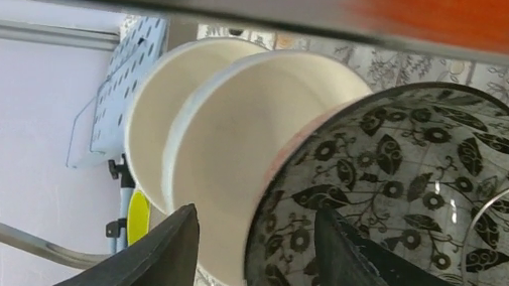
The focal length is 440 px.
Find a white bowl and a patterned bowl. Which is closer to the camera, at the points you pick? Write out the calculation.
White bowl: at (196, 60), depth ≈ 24.9 cm
Patterned bowl: at (412, 156), depth ≈ 18.8 cm
Compare the depths: 18.8 < 24.9
Answer: patterned bowl
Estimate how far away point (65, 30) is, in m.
0.881
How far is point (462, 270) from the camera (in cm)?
18.5
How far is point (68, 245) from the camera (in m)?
0.878
